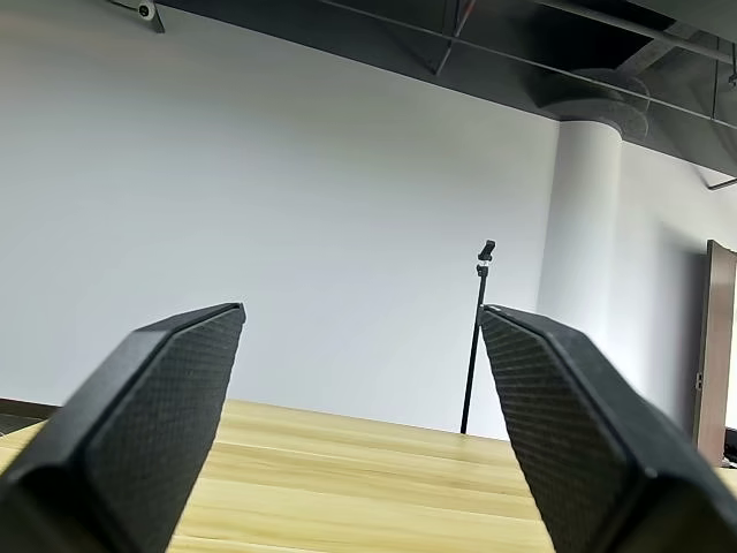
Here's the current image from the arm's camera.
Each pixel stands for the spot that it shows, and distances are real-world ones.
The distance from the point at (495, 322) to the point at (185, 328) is 7.3 cm.
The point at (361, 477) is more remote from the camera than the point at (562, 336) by 50.2 cm.
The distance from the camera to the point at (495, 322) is 9.0 cm.
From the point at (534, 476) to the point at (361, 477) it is 56.4 cm.
